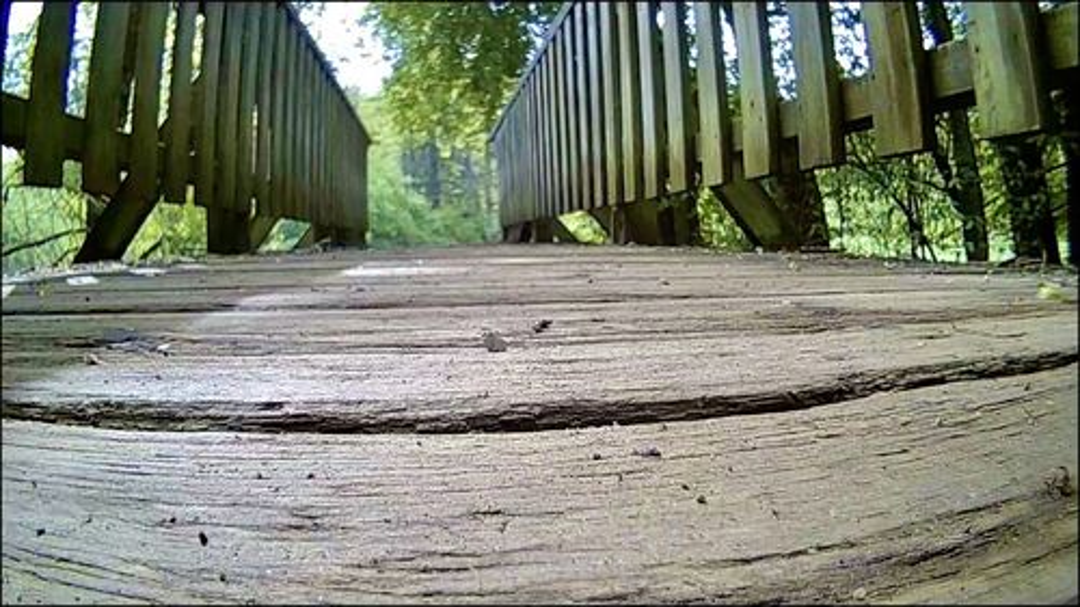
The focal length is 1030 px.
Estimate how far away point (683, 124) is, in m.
3.206
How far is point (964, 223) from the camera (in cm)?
291.4
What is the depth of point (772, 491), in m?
1.435
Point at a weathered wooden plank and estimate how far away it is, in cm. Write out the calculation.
Pixel: (571, 119)
Edges: (567, 18), (573, 208)
Span in pixels = √((573 - 567)² + (208 - 18)²) = 190 px
Actual span ≈ 92.0 cm
Distance from the camera = focal length · actual span / span in pixels = 1030 · 92.0 / 190 = 498.7 cm
